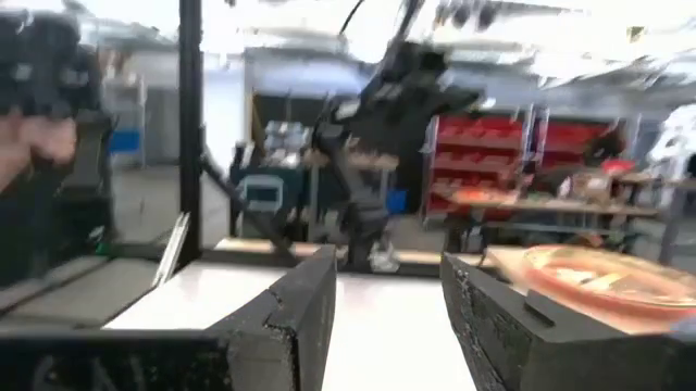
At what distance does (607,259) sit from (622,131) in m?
4.527

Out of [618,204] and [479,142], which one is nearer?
[618,204]

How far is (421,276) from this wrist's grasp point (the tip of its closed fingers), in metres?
0.659

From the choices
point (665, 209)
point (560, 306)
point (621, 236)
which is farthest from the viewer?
point (621, 236)

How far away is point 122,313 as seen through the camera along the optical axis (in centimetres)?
51.8

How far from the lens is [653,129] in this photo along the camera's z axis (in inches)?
155.39

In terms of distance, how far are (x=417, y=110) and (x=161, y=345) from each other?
52.3 cm

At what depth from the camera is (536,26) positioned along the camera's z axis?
409.0 cm

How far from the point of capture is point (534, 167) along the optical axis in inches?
149.83

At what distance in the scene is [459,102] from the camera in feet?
1.650

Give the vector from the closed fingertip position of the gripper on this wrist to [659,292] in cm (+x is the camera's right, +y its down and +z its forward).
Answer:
(30.1, 7.7, 24.2)

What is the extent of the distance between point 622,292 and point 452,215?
298.9cm

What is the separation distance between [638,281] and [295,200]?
2543 millimetres

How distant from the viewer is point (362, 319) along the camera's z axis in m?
0.554

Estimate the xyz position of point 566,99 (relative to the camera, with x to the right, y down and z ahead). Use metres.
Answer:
(2.631, -1.190, 4.241)

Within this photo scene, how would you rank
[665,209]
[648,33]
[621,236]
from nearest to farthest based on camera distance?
[665,209] < [621,236] < [648,33]

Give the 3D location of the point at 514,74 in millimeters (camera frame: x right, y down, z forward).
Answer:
(2012, -1495, 4252)

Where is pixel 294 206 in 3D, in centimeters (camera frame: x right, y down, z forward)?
(-44.3, 7.7, 284.3)

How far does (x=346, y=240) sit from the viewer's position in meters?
0.753

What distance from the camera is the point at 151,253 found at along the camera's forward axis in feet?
2.460

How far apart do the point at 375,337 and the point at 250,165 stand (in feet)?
8.254

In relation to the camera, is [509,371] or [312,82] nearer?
[509,371]

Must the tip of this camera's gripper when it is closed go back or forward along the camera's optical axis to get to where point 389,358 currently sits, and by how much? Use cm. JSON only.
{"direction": "forward", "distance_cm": 34.9}

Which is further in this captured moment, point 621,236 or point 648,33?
point 648,33

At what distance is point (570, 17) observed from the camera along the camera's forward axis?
400.8cm

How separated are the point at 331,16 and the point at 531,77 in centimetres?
255.2

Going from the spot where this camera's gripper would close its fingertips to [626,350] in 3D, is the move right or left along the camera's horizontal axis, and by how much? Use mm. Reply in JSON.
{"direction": "right", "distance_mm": 22}
